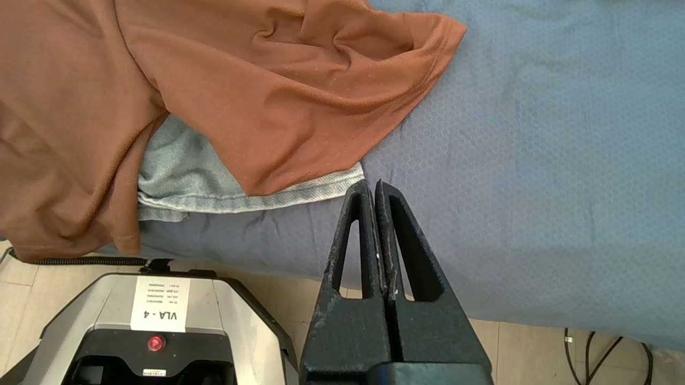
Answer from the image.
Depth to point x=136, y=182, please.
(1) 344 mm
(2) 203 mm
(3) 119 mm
(1)

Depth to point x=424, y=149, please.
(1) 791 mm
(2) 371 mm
(2)

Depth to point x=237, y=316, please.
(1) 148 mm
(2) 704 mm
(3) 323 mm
(2)

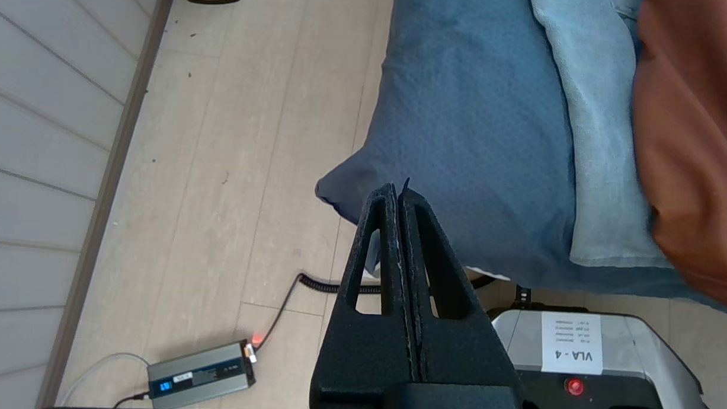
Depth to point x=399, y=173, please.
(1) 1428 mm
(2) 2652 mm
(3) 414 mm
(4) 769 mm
(3)

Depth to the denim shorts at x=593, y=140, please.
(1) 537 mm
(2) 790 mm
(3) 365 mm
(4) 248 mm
(3)

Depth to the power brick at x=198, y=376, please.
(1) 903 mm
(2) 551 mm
(1)

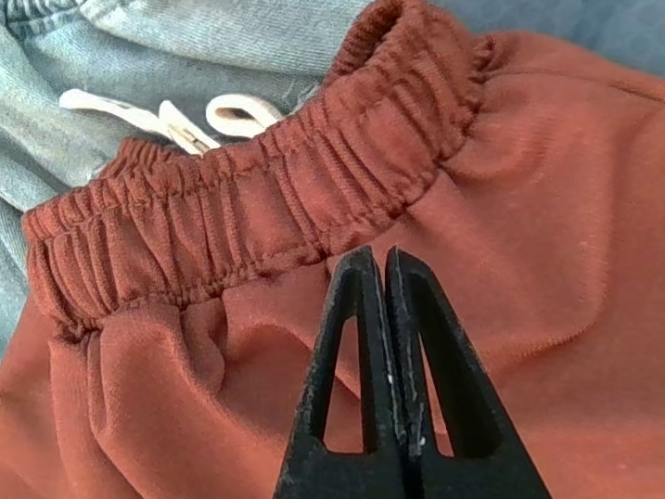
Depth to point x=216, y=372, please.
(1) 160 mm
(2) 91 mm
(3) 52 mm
(1)

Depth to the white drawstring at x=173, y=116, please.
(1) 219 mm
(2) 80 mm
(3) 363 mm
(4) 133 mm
(1)

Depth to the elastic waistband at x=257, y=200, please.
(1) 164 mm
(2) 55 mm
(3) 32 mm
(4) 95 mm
(1)

